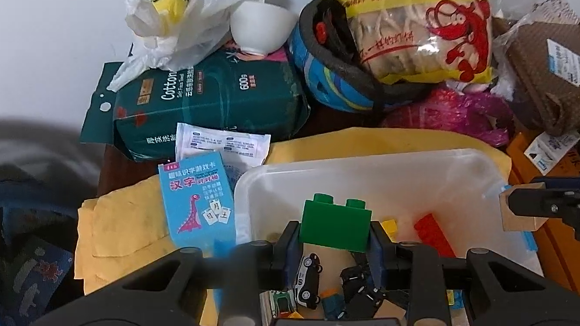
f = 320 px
Compared with the green cotton tissue pack, which side is the open white plastic bin located at [360, 165] on in the image, left or right? -> Right.
Is the green building brick located at [335, 224] narrow enough to fit between the fingers when they open to 3 cm? (Y/N) -> Y.
If the robot picked up the yellow cloth located at [117, 226], would it need to carry it left or right to reach the open white plastic bin located at [360, 165]? -> Right.
Is the green building brick located at [335, 224] a place that the open white plastic bin located at [360, 165] reaches by moving closer to the camera or farther from the camera? -> Closer.
Looking at the blue flashcard box located at [197, 202], would the green building brick located at [335, 224] have to come closer to the camera or go farther from it to end up there? -> Farther.
If the robot picked up the white bowl located at [260, 26] and carried it over to the yellow cloth located at [117, 226], would it move up or down in the image? -> Down.
Could you work out how the green building brick located at [335, 224] must move to reach the green cotton tissue pack located at [213, 104], in terms of the camera's left/right, up/down and forward/back? In centimeters, please. -> Left: 15 cm, up: 10 cm, forward: 25 cm.
